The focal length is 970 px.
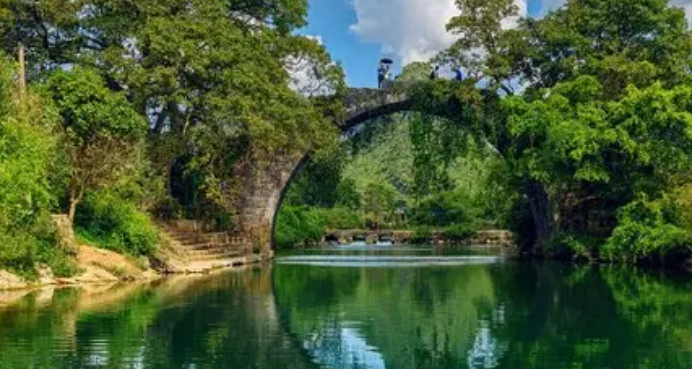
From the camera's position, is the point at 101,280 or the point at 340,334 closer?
the point at 340,334

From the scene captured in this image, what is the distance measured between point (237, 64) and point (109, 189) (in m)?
5.38

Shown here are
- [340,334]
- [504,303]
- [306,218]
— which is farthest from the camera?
[306,218]

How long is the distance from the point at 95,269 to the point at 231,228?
457 inches

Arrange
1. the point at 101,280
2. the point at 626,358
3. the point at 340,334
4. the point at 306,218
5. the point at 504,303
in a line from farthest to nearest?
the point at 306,218 → the point at 101,280 → the point at 504,303 → the point at 340,334 → the point at 626,358

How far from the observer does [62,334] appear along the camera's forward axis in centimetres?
1262

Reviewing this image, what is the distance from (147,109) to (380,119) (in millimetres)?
11952

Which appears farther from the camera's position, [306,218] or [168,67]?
[306,218]

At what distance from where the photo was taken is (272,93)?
2759 cm

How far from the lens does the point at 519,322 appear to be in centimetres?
1444

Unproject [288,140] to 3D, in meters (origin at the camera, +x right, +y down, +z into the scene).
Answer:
(-1.71, -1.32, 29.16)

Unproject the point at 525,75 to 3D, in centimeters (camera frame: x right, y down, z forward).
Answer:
(646, -392, 3435)

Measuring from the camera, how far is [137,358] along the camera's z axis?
1076 centimetres

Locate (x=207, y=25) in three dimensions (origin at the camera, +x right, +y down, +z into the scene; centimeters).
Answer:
(-377, -434, 2670)

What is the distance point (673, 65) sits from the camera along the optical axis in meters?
31.8

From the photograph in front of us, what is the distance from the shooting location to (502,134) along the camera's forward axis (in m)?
34.8

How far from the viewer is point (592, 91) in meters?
30.1

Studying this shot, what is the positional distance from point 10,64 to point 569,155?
16.2 metres

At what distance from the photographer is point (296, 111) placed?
28.7 m

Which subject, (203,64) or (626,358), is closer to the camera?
(626,358)

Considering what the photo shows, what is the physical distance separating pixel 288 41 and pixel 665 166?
12320 millimetres

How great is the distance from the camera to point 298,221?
2066 inches

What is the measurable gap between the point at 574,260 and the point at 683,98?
7.23 metres
